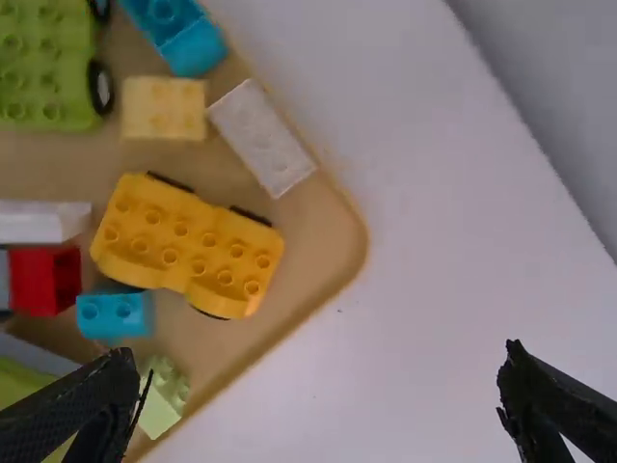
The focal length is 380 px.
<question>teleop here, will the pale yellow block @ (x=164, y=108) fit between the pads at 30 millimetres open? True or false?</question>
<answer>false</answer>
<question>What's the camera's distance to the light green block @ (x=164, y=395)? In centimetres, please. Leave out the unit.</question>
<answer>20.8</answer>
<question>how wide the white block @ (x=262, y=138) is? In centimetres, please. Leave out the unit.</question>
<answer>3.2</answer>
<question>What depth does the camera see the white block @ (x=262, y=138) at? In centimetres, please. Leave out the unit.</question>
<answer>22.2</answer>
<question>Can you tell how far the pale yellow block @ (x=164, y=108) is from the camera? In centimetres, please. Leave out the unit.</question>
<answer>20.3</answer>
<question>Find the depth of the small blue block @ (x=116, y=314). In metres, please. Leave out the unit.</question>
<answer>0.194</answer>
